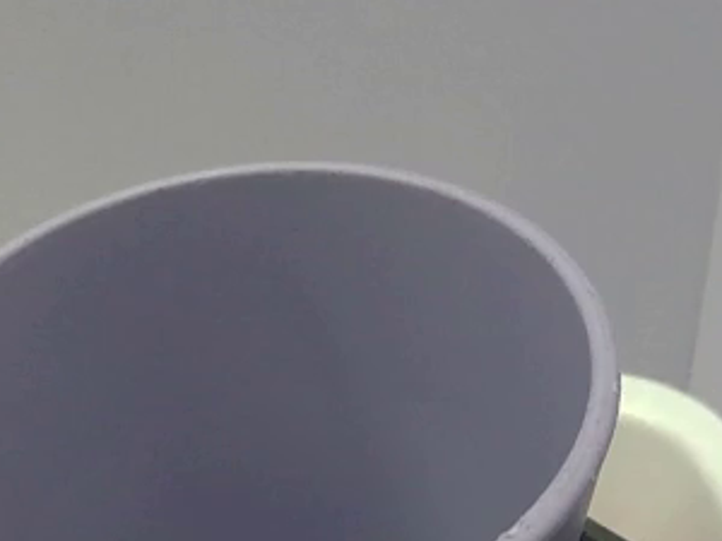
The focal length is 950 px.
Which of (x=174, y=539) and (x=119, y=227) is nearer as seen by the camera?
(x=119, y=227)

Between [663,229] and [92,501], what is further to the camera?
[663,229]

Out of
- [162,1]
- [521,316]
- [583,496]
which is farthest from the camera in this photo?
[162,1]

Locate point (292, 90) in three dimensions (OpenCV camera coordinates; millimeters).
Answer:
(-25, -64, 351)

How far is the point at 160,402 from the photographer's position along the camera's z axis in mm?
146

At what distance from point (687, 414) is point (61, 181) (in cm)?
23.1

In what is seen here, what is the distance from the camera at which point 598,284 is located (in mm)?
408

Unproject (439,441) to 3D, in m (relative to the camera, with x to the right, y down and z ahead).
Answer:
(0.012, 0.026, 0.146)

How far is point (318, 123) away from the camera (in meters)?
0.357

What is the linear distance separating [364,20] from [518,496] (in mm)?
246

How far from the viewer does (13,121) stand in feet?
1.099

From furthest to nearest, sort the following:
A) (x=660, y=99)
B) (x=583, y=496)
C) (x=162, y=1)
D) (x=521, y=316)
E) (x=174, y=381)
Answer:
(x=660, y=99) > (x=162, y=1) > (x=174, y=381) > (x=521, y=316) > (x=583, y=496)

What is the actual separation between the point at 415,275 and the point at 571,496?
56mm

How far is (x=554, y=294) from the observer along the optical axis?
4.38 inches

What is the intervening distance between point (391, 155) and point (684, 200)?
0.124 m

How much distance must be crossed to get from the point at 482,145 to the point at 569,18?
52 mm

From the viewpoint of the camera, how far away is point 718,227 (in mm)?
405

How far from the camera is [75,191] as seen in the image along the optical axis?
1.145ft

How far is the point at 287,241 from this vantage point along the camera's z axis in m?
0.141

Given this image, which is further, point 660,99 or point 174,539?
point 660,99

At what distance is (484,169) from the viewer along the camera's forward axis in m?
0.377

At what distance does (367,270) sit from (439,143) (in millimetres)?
236

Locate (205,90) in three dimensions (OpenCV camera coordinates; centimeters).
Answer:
(-5.6, -6.3, 34.4)
